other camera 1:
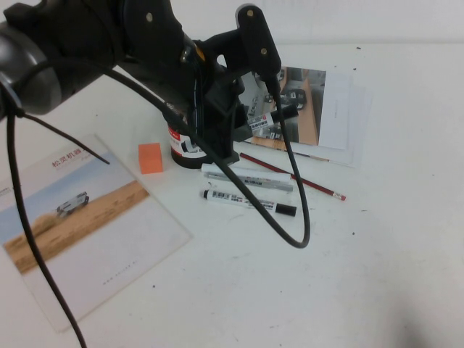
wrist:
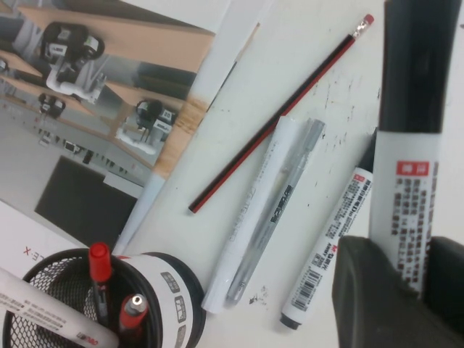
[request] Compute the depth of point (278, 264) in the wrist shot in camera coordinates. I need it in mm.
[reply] 294 mm.
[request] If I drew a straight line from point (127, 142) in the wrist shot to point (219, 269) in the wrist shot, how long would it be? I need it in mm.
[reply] 110 mm.
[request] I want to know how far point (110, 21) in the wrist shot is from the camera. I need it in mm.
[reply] 318 mm.
